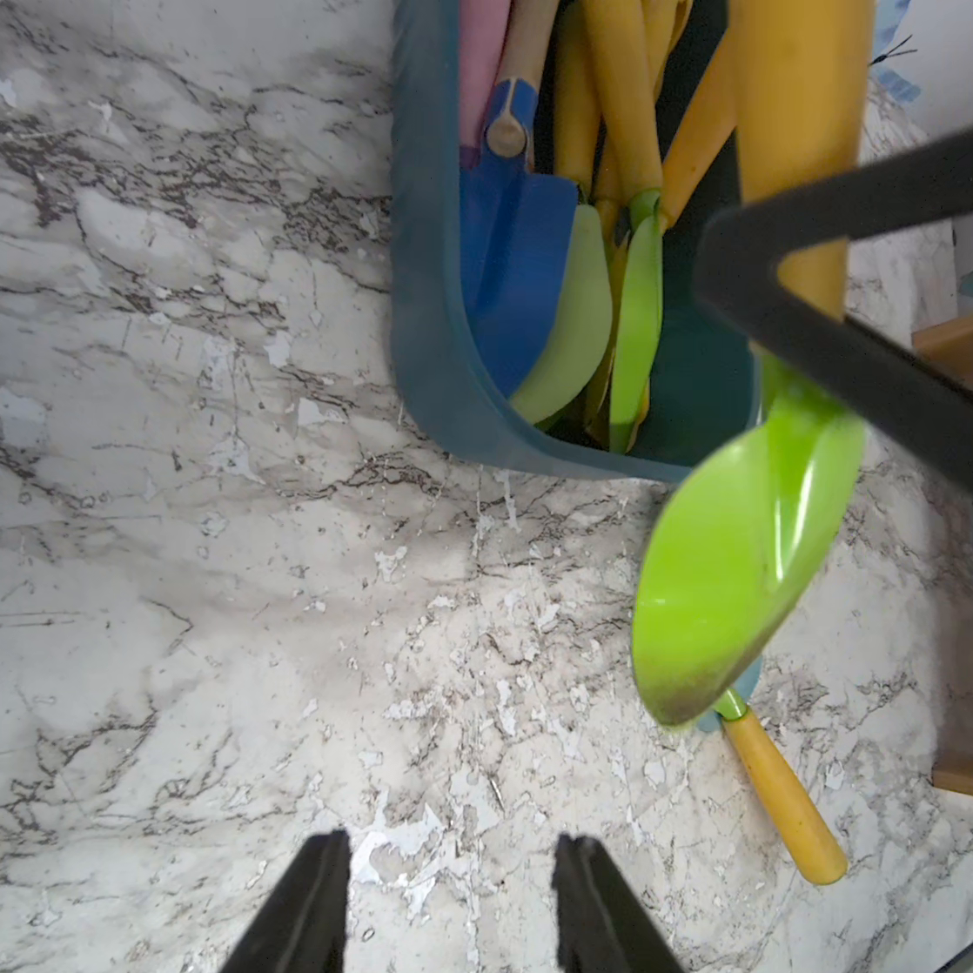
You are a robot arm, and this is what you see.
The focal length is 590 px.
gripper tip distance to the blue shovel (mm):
210
